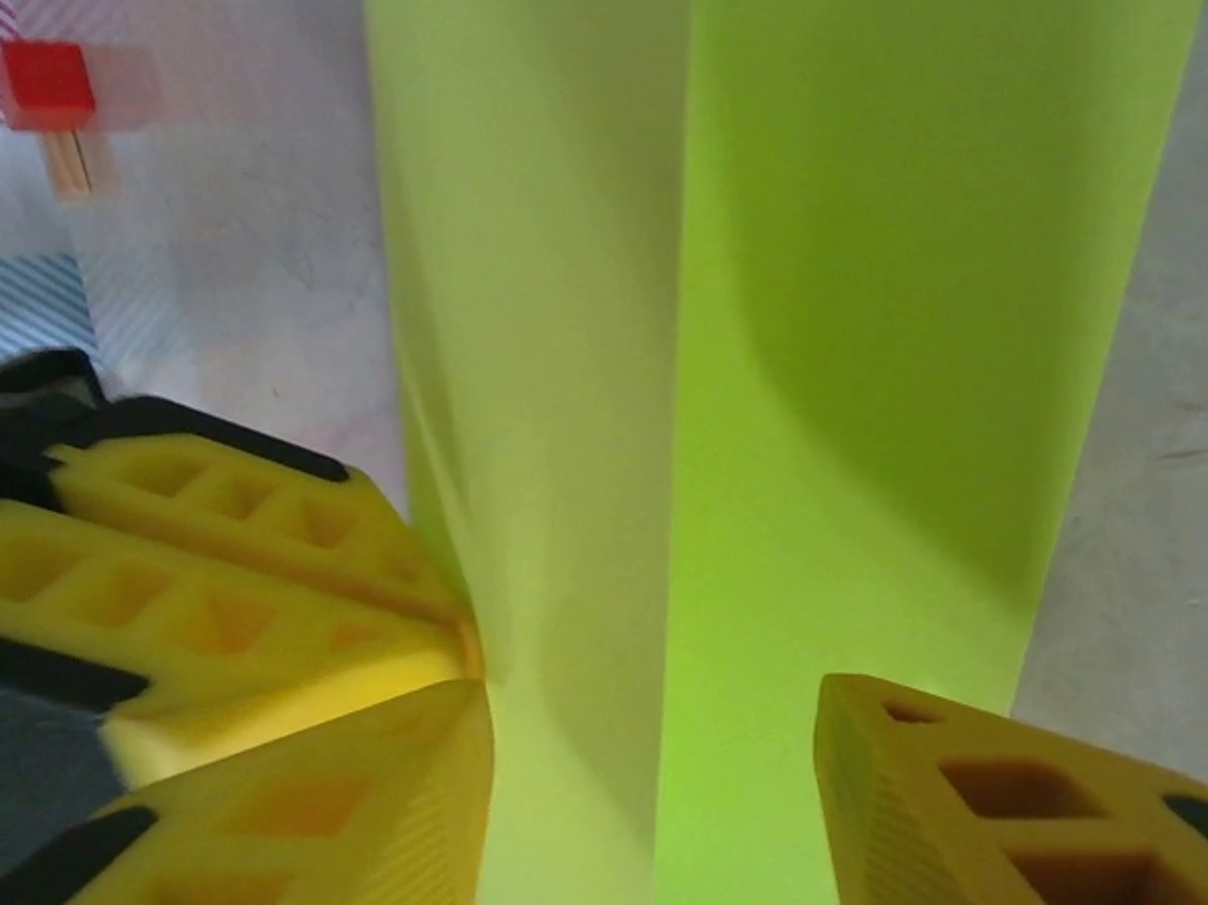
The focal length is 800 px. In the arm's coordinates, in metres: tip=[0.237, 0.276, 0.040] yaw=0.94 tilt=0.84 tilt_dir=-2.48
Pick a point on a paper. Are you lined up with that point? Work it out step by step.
Paper: at (891, 300)
Going straight down, the gripper lands at: (802, 634)
Gap right in the image: about 0.012 m
Gap up in the image: about 0.047 m
Image right, in the arm's axes = (cos(yaw), sin(yaw)) = (cos(0.94), sin(0.94)) = (0.590, 0.808)
Image up, in the arm's axes = (-sin(yaw), cos(yaw)) = (-0.808, 0.590)
Move = gap right * image right + gap up * image up = 0.012 * (0.590, 0.808) + 0.047 * (-0.808, 0.590) = (-0.031, 0.037) m
Target = tip + move = (0.237, 0.276) + (-0.031, 0.037) = (0.206, 0.313) m
Length of the move = sqrt((-0.031)^2 + 0.037^2) = 0.048 m
Lined up (within 0.02 m)? 0.048 >= 0.02, so no
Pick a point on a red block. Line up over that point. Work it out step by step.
Red block: at (45, 84)
Going straight down, the gripper lands at: (802, 634)
Gap right in the image: about -0.408 m
Gap up in the image: about 0.122 m
Image right, in the arm's axes = (cos(yaw), sin(yaw)) = (cos(0.94), sin(0.94)) = (0.590, 0.808)
Image up, in the arm's axes = (-sin(yaw), cos(yaw)) = (-0.808, 0.590)
Move = gap right * image right + gap up * image up = -0.408 * (0.590, 0.808) + 0.122 * (-0.808, 0.590) = (-0.339, -0.258) m
Target = tip + move = (0.237, 0.276) + (-0.339, -0.258) = (-0.102, 0.018) m
Length of the move = sqrt((-0.339)^2 + (-0.258)^2) = 0.426 m
Lined up before moving (within 0.02 m)? 0.426 >= 0.02, so no
